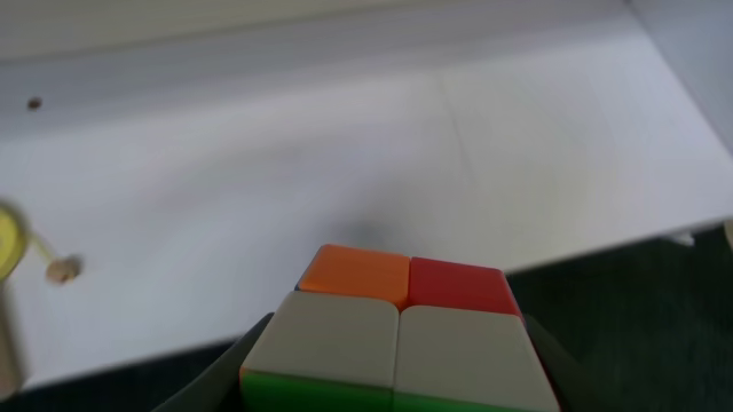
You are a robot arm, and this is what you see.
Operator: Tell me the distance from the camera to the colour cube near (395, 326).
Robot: about 7.6 cm
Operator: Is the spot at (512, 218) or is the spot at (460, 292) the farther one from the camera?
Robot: the spot at (512, 218)
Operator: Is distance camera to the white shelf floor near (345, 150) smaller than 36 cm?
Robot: yes
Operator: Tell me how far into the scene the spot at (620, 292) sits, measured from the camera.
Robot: about 48.6 cm
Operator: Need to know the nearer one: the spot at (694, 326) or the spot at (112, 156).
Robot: the spot at (112, 156)
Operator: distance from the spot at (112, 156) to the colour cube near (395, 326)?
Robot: about 22.4 cm
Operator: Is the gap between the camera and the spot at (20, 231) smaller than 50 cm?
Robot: yes
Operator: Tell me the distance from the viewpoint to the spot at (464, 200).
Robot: about 22.4 cm
